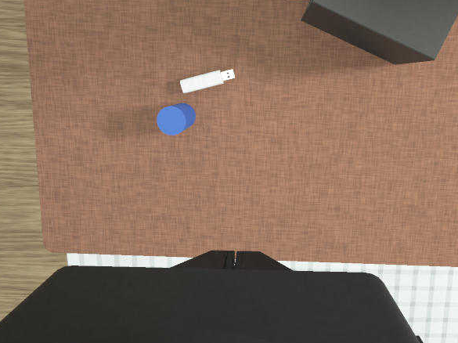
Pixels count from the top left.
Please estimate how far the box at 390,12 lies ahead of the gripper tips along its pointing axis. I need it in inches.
About 7 in
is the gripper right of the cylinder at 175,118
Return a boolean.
True
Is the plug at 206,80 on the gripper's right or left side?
Left
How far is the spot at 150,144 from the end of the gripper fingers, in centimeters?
About 28 cm
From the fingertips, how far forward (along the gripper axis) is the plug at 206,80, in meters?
About 0.25 m
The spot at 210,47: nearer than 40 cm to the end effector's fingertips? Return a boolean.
True
